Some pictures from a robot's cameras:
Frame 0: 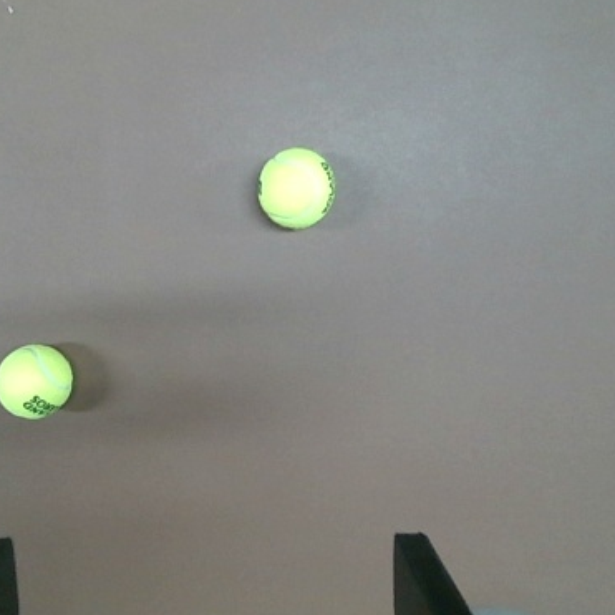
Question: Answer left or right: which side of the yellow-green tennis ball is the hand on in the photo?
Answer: right

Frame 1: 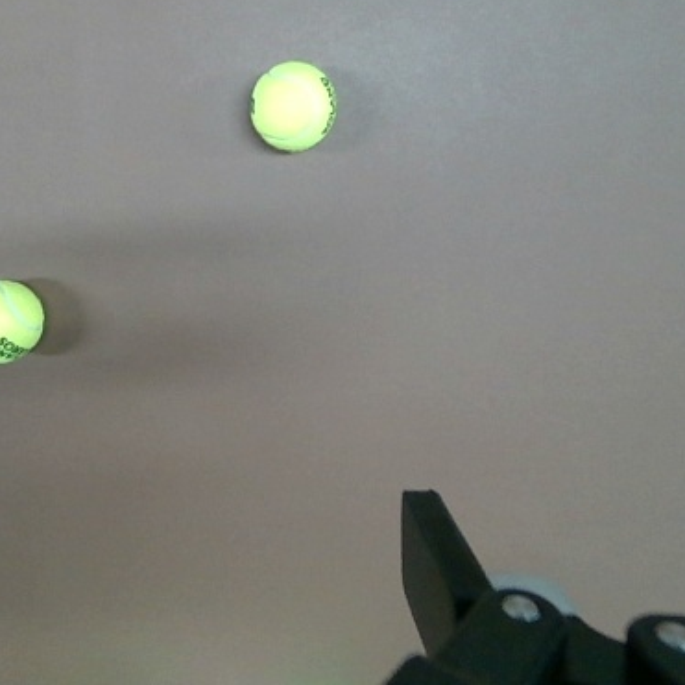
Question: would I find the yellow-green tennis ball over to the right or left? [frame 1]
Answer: left

